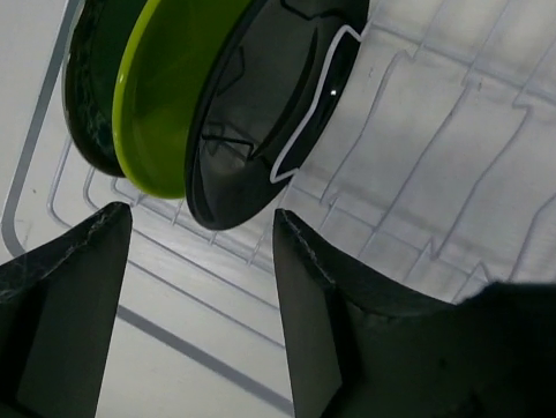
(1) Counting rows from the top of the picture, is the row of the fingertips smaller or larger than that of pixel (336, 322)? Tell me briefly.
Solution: The row number is smaller for the fingertips.
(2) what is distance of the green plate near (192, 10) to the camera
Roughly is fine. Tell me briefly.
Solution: I'd say 0.19 m.
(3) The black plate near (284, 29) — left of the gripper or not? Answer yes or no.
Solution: no
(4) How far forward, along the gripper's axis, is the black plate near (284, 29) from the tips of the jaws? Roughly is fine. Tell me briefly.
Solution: Approximately 0.08 m.
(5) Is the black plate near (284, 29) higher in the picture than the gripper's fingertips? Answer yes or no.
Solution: Yes.
